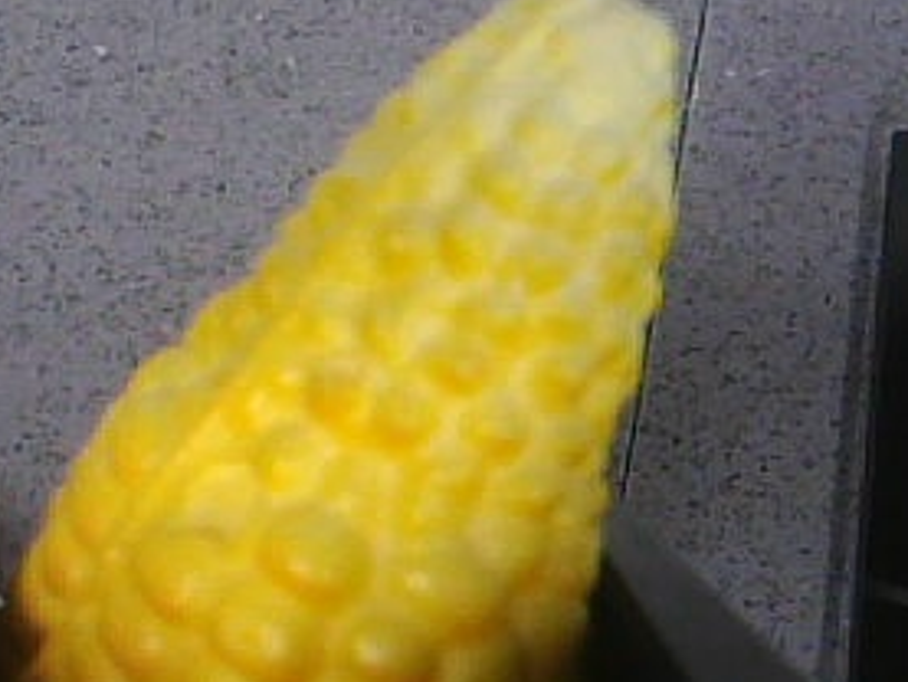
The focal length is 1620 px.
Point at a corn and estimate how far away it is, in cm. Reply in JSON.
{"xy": [296, 614], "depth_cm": 9.6}
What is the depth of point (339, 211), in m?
0.109
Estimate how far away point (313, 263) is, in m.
0.107
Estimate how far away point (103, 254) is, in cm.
47.4
